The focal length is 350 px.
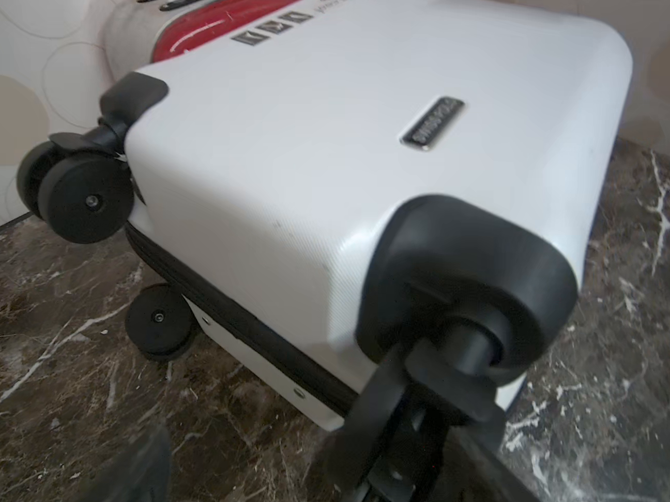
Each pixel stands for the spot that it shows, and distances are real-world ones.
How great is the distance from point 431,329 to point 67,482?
1.028 feet

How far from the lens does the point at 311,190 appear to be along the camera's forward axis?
0.153m

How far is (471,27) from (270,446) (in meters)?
0.355

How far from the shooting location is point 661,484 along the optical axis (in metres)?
0.304

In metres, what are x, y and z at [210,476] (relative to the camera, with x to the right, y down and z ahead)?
(-0.102, 0.171, 0.275)

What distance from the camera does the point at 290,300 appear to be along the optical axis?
16.7 centimetres

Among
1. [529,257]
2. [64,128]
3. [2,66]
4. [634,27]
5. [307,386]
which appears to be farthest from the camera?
[634,27]

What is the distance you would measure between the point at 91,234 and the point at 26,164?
55 mm

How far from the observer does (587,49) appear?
254mm

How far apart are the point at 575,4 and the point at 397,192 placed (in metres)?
0.696

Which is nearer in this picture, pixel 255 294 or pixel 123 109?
pixel 255 294

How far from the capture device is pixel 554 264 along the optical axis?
5.35 inches

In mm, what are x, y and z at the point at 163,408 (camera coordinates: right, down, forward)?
(-155, 133, 302)

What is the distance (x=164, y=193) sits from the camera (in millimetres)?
187

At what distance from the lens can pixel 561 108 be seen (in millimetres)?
202

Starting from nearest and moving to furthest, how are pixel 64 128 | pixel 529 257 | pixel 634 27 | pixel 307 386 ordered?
pixel 529 257 < pixel 307 386 < pixel 64 128 < pixel 634 27

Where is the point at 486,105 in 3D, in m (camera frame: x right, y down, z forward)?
(0.084, -0.077, 0.201)

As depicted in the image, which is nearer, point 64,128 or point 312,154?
point 312,154

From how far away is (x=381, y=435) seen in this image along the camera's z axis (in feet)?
0.381

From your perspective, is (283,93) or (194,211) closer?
(194,211)

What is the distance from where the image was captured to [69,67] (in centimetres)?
41.7

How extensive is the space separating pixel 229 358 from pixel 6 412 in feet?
0.649

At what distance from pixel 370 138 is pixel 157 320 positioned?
25.0cm
